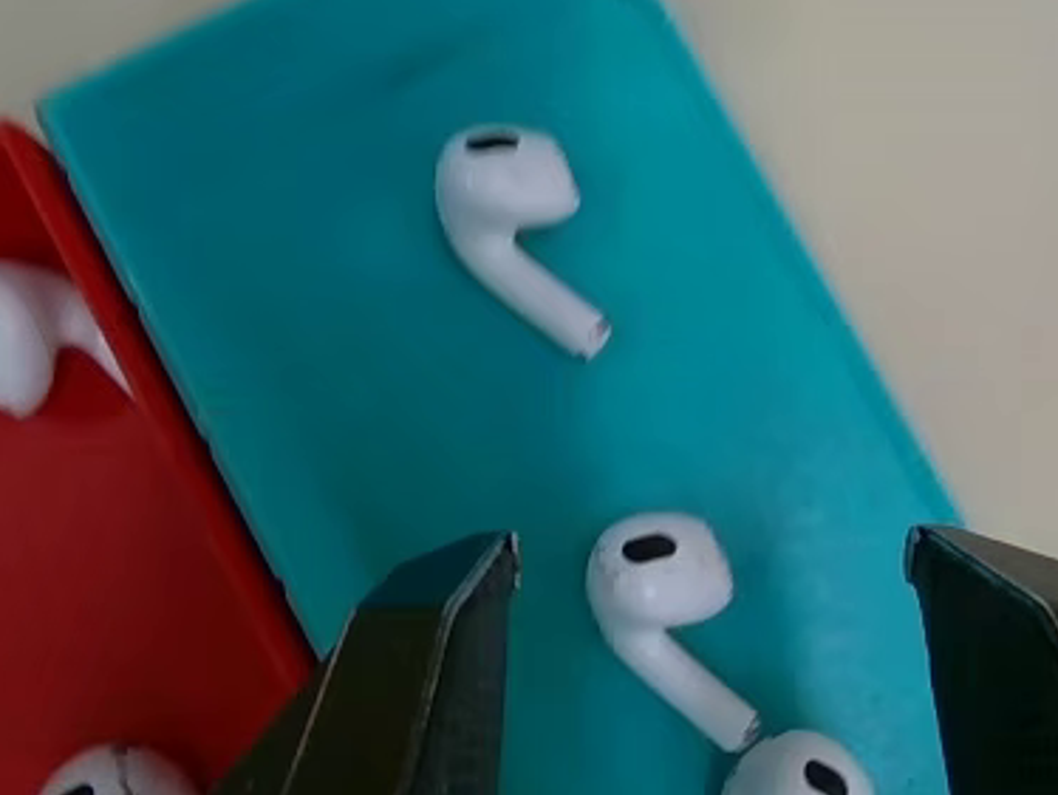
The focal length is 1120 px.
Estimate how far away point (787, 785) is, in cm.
15.3
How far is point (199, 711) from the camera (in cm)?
16.1
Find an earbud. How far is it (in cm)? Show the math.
Location: (504, 179)
Opposite edges: (484, 128), (554, 340)
Size in pixels = √((554 - 484)² + (340 - 128)²) = 223 px
Real size ≈ 3.2 cm
Distance = focal length · real size / size in pixels = 1120 · 3.2 / 223 = 16.1 cm
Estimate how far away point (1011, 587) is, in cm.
8.0
